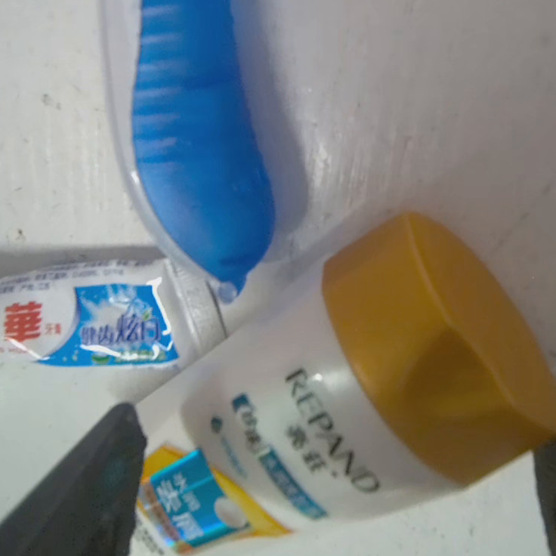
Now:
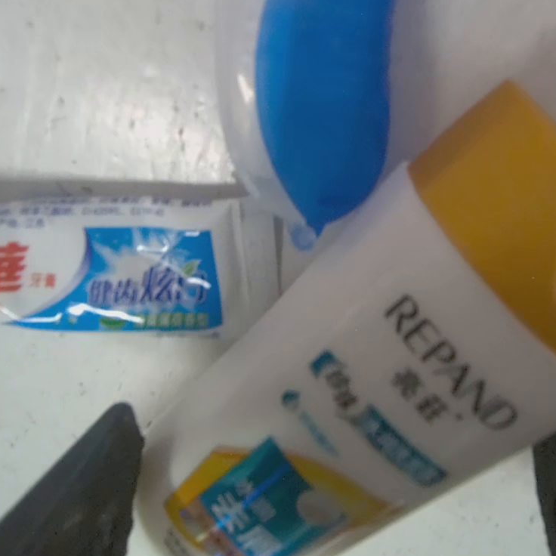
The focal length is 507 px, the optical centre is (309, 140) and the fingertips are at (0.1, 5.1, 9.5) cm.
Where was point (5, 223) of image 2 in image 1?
[26, 287]
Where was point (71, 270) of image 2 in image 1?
[69, 320]
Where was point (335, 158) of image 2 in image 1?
[222, 228]
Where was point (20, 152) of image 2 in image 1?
[38, 232]
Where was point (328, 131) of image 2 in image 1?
[206, 202]
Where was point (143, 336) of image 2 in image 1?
[124, 369]
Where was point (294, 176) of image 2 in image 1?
[194, 247]
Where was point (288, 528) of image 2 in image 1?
[208, 521]
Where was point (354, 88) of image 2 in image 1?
[219, 171]
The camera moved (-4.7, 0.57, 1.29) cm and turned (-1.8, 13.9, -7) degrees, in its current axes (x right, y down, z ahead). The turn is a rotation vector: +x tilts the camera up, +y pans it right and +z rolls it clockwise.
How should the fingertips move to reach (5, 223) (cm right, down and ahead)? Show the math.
Same point in image 1: (26, 287)
Lens distortion: small
Corrected for the turn = (26, 287) rotated by (1.8, -13.9, 7) degrees = (-181, 247)
Disparity in x = -181 - 5 = -186 px
Pixels from centre = -181 - 309 = -490 px
Depth = (focal length * move right - pixels from centre * move ahead) / disparity = (507 * (-4.7) - (-490) * 1.29) / (-186) = (-2382.9 - (-632.1)) / (-186) = -1750.8 / (-186) = 9.4 cm
Right of the camera ≈ -5.7 cm
Down from the camera ≈ 1.4 cm
Offset = (right, down, depth) - fingertips = (-5.7, 1.4, 9.4) - (0.1, 5.1, 9.5) = (-5.8, -3.7, -0.1) cm
Between the fingers? no
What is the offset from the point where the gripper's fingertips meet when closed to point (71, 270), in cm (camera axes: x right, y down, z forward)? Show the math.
Same point in image 1: (69, 320)
Lens distortion: small
Corrected for the turn = (69, 320) rotated by (1.8, -13.9, 7) degrees = (-125, 288)
Disparity in x = -125 - 71 = -196 px
Pixels from centre = -125 - 309 = -434 px
Depth = (focal length * move right - pixels from centre * move ahead) / disparity = (507 * (-4.7) - (-434) * 1.29) / (-196) = (-2382.9 - (-559.86)) / (-196) = -1823.04 / (-196) = 9.3 cm
Right of the camera ≈ -4.4 cm
Down from the camera ≈ 2.2 cm
Offset = (right, down, depth) - fingertips = (-4.4, 2.2, 9.3) - (0.1, 5.1, 9.5) = (-4.5, -2.9, -0.2) cm
Between the fingers? no
